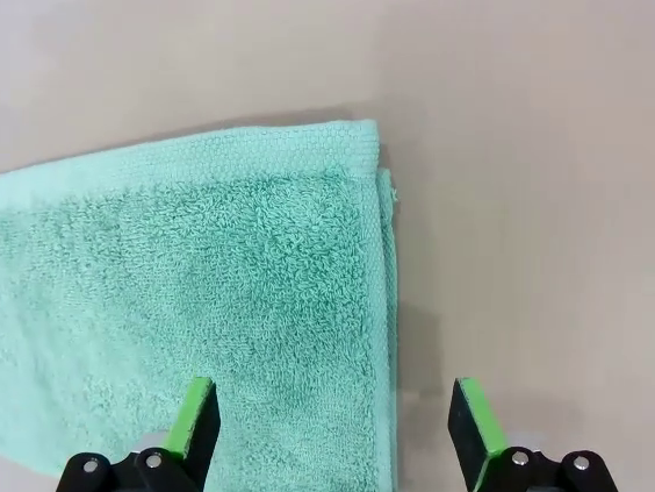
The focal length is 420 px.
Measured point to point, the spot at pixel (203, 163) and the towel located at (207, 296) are 5.1 cm apart.
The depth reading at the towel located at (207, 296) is 15.9 cm.
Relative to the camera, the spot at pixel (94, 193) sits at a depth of 15.6 cm.
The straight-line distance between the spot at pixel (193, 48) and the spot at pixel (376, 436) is 16.4 cm.
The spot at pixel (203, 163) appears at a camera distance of 14.4 cm.
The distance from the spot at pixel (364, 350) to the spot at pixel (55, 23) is 19.2 cm.
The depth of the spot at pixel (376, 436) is 15.7 cm.
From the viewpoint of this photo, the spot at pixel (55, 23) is 14.0 cm away.
